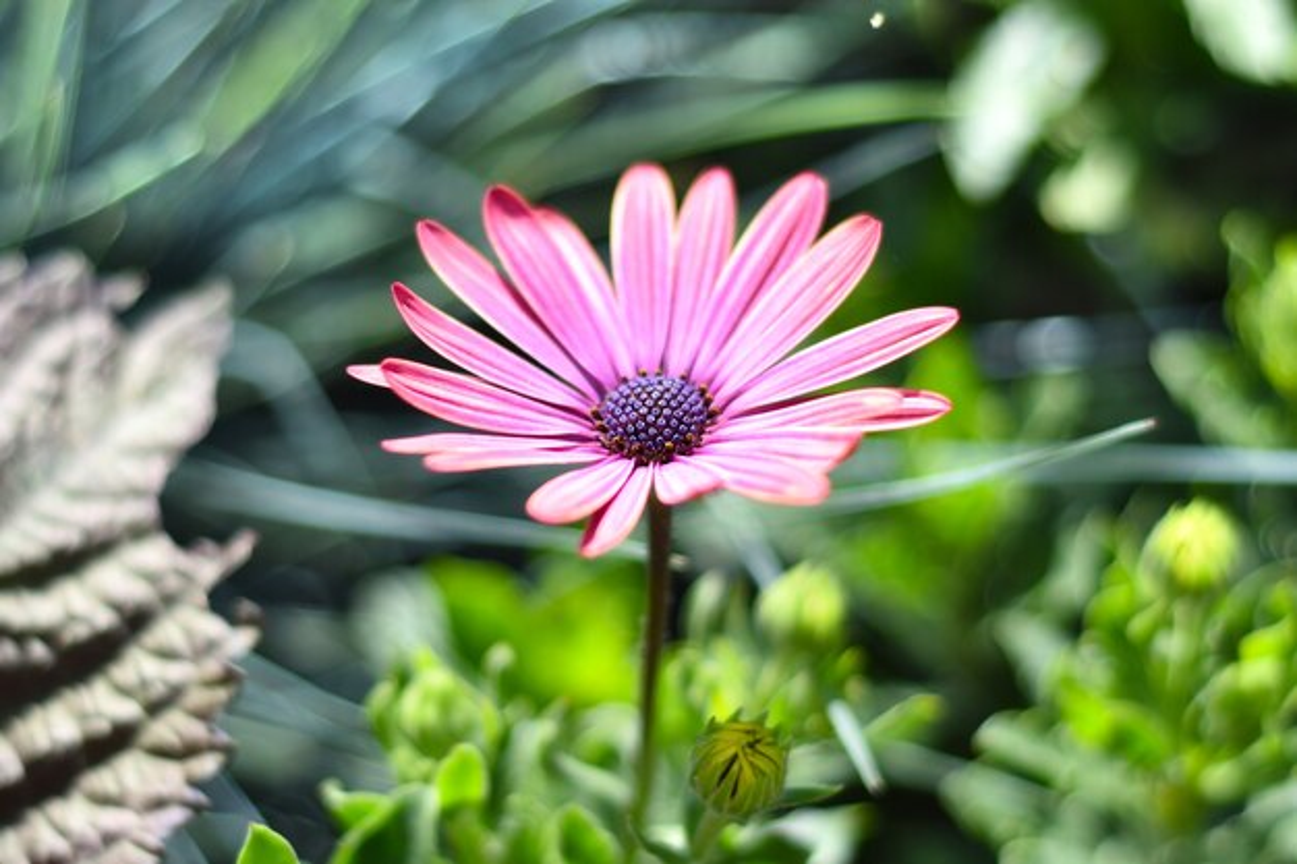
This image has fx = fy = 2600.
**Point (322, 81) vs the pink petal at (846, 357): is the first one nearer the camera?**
No.

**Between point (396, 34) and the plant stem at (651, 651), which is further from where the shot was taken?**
Point (396, 34).

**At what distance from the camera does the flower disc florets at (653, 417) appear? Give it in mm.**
262 mm.

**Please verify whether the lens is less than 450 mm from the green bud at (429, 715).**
Yes.

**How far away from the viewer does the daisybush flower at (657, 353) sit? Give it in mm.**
274 mm.

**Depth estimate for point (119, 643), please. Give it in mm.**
280 mm.

